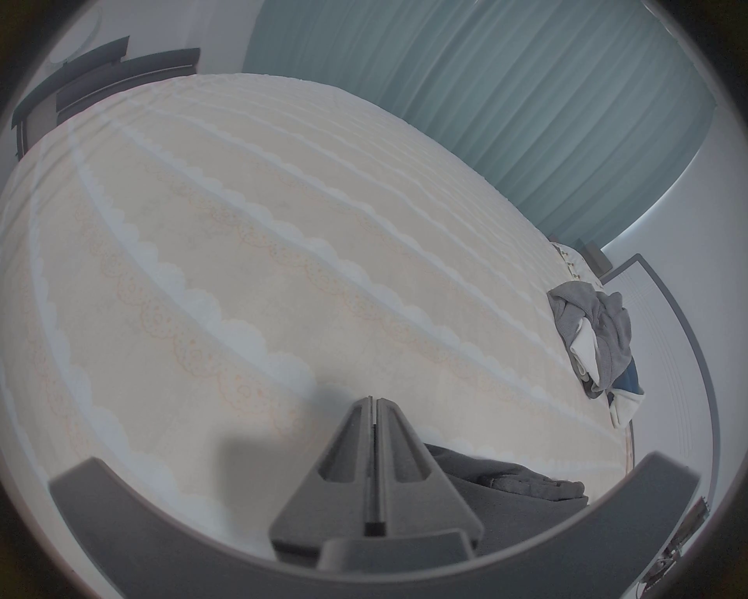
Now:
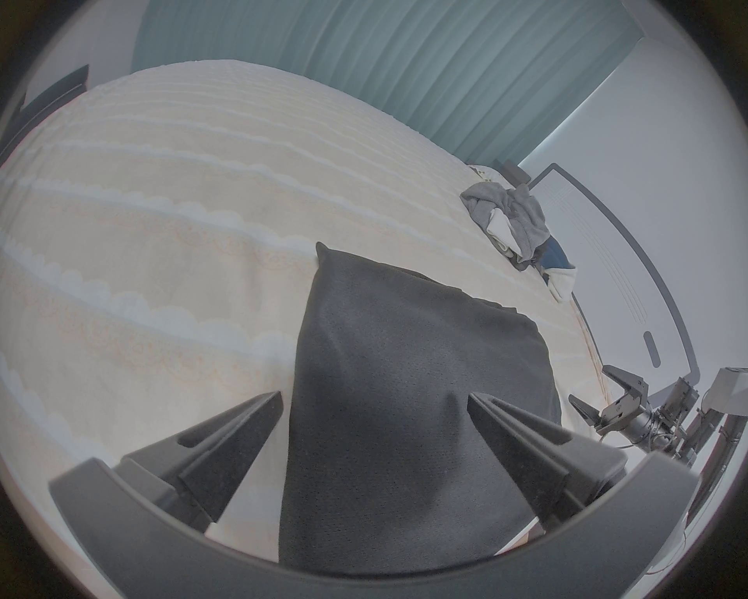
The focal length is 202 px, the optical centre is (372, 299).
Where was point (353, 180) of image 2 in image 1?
[440, 278]
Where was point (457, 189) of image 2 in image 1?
[545, 283]
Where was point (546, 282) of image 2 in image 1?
[609, 404]
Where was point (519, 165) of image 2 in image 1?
[602, 249]
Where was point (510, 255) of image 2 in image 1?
[586, 379]
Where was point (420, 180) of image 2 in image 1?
[511, 274]
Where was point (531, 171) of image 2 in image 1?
[613, 259]
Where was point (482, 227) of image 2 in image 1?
[566, 343]
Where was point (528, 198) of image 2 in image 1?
[620, 312]
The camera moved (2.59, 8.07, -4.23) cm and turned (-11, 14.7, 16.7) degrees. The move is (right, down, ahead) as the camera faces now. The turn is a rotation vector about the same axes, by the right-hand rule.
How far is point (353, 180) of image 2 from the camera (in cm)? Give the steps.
Match in image 1: (440, 278)
Lens distortion: too large to triangulate
Depth ~ 22.6 cm
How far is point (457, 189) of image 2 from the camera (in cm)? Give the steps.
Match in image 1: (545, 283)
Lens distortion: too large to triangulate
Depth ~ 48.3 cm
